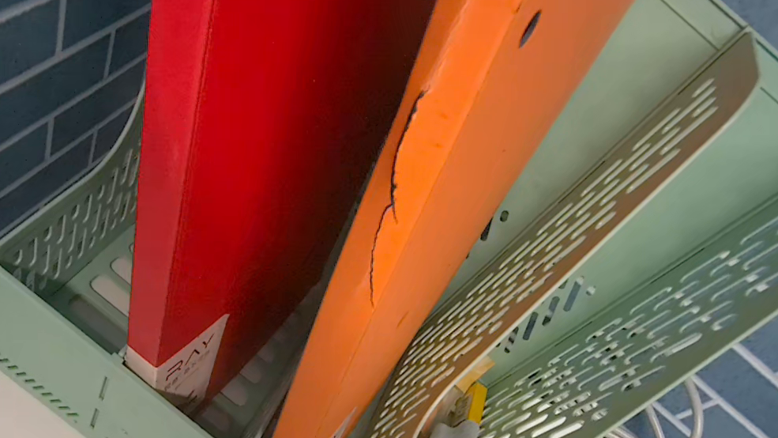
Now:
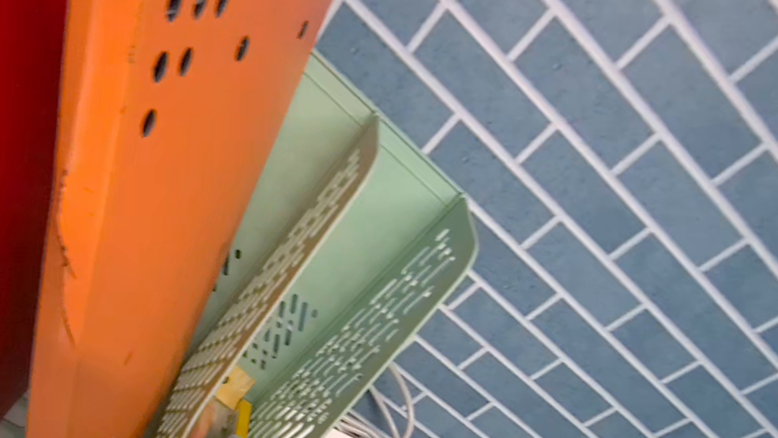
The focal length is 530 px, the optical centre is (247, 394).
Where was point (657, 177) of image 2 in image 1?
out of view
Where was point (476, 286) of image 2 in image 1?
out of view
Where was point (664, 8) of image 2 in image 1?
out of view
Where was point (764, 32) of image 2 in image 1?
out of view
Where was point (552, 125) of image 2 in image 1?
out of view
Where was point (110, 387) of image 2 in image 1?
[377, 351]
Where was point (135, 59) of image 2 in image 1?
out of view
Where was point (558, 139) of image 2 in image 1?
out of view
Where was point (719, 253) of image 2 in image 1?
out of view
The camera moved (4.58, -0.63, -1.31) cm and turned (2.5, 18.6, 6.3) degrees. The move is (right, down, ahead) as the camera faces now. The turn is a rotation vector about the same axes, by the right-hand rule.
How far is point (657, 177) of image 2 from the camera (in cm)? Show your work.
In image 1: out of view, so can't triangulate
Depth ≈ 42.8 cm
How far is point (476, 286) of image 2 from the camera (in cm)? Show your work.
In image 1: out of view, so can't triangulate
Depth ≈ 51.7 cm
